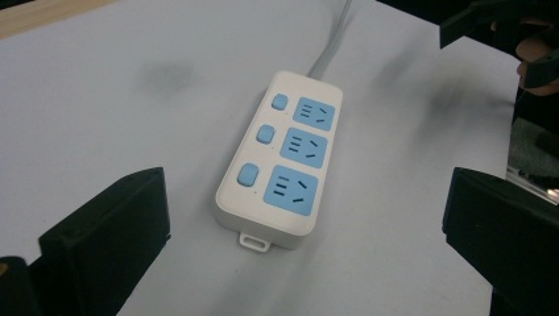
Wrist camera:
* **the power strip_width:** 7 centimetres
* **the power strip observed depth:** 22 centimetres
